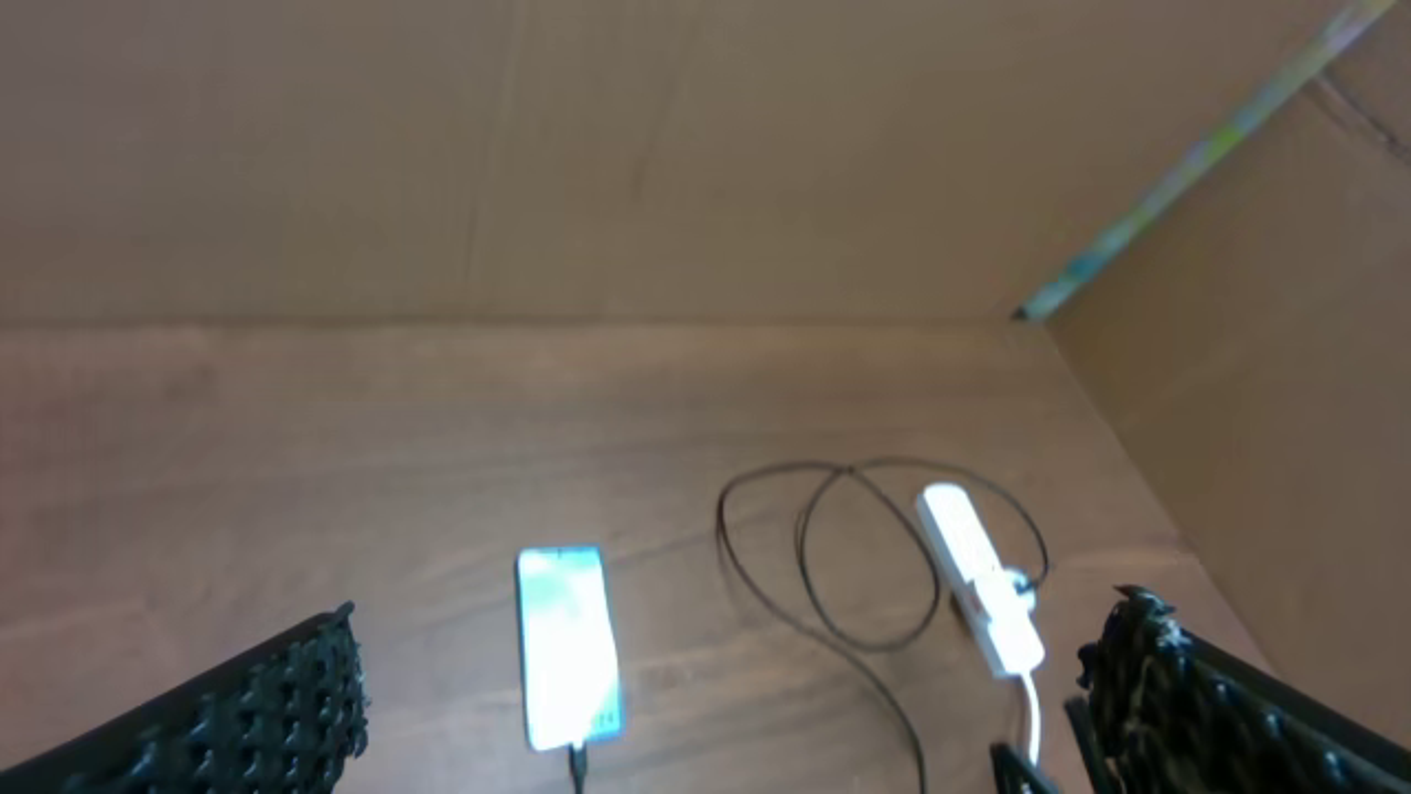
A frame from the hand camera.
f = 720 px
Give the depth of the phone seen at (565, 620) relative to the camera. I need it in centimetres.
60.3 cm
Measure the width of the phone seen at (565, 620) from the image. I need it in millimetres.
76 mm
